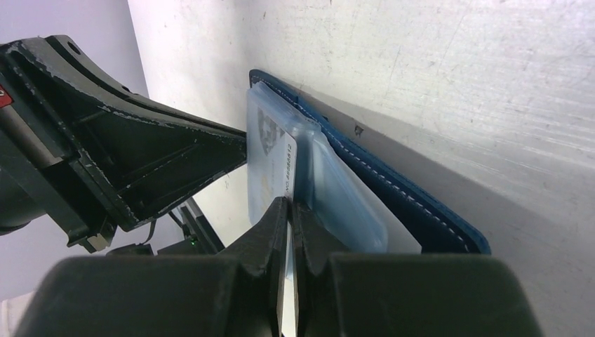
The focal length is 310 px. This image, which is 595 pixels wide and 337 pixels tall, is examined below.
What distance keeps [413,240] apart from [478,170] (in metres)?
0.028

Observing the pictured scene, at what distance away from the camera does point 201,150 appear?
0.176 meters

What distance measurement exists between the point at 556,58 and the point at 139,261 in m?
0.089

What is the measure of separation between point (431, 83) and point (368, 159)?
0.108 feet

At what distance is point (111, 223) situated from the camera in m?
0.161

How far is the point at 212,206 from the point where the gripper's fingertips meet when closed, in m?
0.252

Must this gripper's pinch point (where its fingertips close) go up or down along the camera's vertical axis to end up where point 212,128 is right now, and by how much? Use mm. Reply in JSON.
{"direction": "up", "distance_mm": 42}

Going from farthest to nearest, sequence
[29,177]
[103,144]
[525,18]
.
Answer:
[103,144] > [29,177] > [525,18]

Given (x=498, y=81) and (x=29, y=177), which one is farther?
(x=29, y=177)

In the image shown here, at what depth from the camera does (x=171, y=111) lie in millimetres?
173

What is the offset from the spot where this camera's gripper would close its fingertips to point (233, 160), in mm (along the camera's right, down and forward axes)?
(-35, -23, 38)

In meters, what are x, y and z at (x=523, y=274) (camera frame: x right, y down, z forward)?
(0.064, 0.030, 0.084)

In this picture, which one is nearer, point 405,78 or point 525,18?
point 525,18

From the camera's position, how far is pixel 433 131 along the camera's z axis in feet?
0.316

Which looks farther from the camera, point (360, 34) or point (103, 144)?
point (103, 144)

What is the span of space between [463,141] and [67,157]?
0.537 feet

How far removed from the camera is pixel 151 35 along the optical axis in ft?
1.358

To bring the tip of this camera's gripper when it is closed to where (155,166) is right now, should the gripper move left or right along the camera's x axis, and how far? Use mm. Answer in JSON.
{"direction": "left", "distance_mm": 75}

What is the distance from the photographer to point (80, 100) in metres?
0.141

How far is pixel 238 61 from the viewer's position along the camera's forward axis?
20.3 centimetres

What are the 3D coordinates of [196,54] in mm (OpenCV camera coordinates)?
(-89, -102, 272)

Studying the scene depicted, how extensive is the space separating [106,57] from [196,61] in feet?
1.222

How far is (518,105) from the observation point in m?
0.075

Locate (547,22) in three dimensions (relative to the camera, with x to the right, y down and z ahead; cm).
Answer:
(5.5, -3.2, 6.6)

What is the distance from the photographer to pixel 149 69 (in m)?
0.493

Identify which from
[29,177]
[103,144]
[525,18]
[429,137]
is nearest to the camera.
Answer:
[525,18]

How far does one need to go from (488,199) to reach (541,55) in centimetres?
4.0
